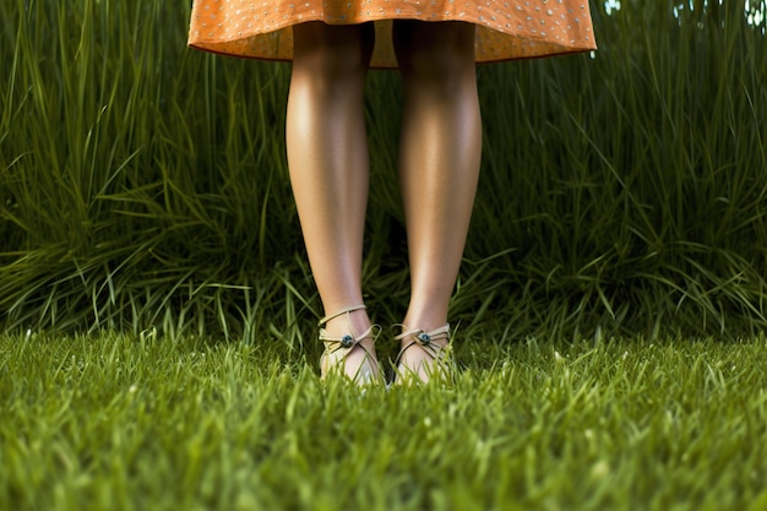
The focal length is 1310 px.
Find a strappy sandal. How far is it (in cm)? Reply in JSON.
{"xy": [346, 348], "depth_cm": 163.0}
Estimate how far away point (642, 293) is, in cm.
206.2
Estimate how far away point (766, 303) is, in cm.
204.6
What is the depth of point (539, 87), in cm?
212.9
